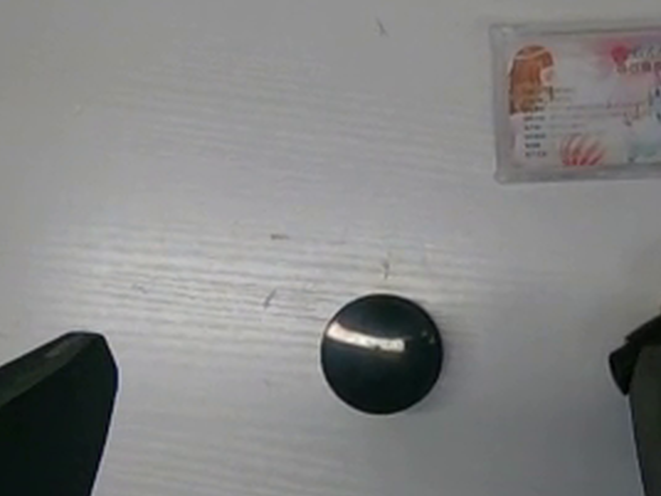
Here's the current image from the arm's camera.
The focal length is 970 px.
Can you tell how far the spot at pixel [25, 285] is from the camera? Measure in centimetres.
Answer:
41.6
Taking depth into account, what's the distance between the spot at pixel [457, 354] and the spot at pixel [25, 285]? Measure in centimetres.
Answer:
18.2
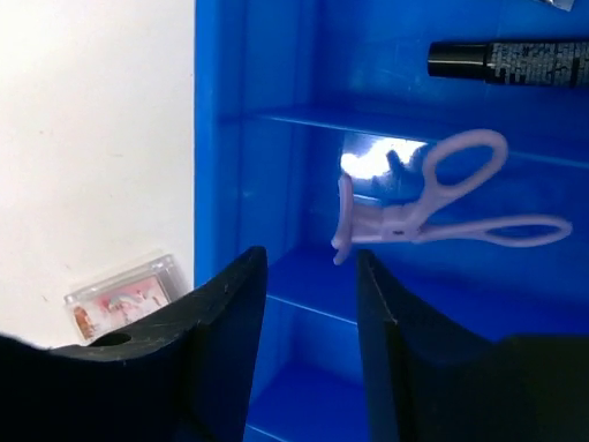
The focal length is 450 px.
Can you tell how far the spot at pixel [433, 215] is from the camera? Measure in centimetres.
Answer:
22.4
Taking depth into account, what's the distance between the spot at pixel [546, 225] and the spot at pixel [433, 215]? Measure in centimetres.
Answer:
5.2
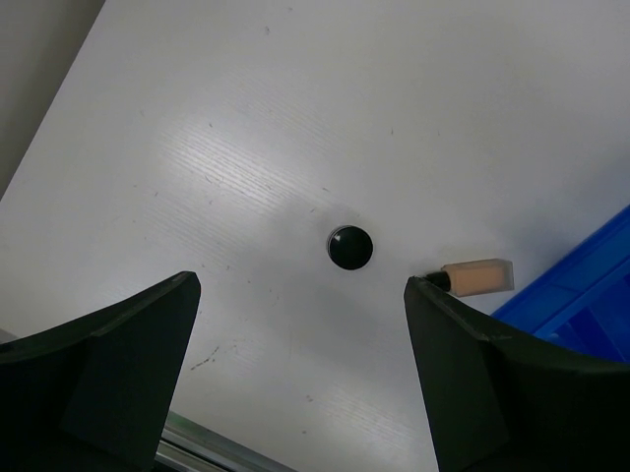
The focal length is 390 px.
Can you tell how far the spot at pixel [396, 71] is from the camera? Measure in centimetres.
Answer:
41.5
Taking depth into account, what's the distance between the spot at pixel [345, 117] and the spot at pixel [255, 359]? Measure in centimetres.
Answer:
28.2
